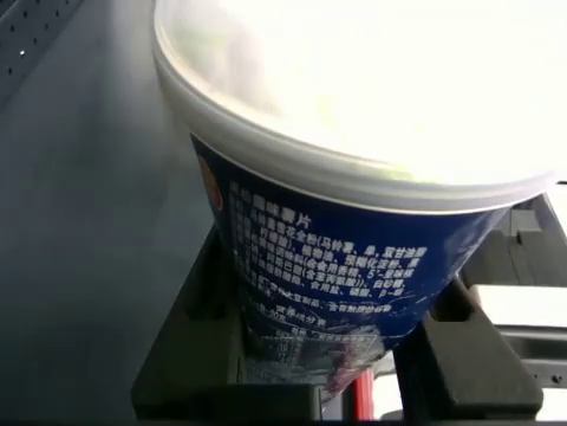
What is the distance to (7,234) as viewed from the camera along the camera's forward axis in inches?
9.97

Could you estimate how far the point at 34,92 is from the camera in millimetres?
344

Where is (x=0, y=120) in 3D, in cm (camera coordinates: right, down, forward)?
(-23.3, -7.6, 32.0)

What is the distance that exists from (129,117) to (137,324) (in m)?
0.185

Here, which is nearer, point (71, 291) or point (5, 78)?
point (71, 291)

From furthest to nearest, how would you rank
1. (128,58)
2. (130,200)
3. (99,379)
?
(128,58) → (130,200) → (99,379)

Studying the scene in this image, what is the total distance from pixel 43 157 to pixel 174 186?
0.106 meters

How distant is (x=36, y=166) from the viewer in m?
0.290

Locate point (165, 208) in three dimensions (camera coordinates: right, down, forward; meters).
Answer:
(-0.083, -0.003, 0.274)

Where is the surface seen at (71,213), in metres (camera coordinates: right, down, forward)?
(-0.147, 0.001, 0.267)

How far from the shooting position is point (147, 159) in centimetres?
30.2

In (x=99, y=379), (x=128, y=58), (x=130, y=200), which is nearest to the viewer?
(x=99, y=379)

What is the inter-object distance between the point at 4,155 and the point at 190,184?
146mm

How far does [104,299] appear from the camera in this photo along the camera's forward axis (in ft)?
0.769

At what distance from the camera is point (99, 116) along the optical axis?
0.330m

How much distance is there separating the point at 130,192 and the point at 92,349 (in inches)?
4.41

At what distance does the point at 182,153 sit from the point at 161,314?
134 mm

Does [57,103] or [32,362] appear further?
[57,103]

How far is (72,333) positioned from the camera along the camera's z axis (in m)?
0.221

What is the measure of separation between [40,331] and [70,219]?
0.078m

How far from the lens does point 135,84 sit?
360 mm

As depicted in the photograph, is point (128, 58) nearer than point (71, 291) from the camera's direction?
No

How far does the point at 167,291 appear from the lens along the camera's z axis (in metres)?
0.239
